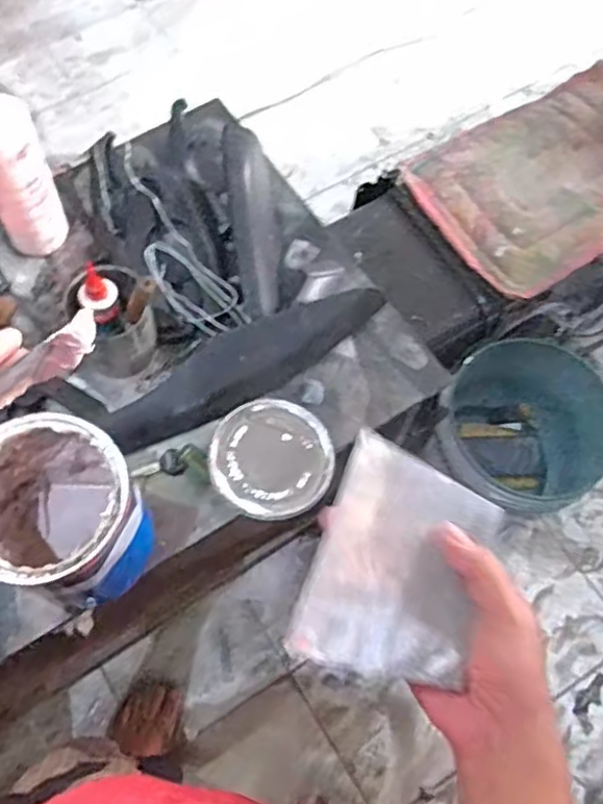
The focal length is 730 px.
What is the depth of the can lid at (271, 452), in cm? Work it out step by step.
Endpoints: (207, 461), (336, 461)
Real size ≈ 15.8 cm
Apparent size = 336 − 207 = 129 px
Depth = focal length × real size / apparent size = 730 × 15.8 / 129 = 89.4 cm
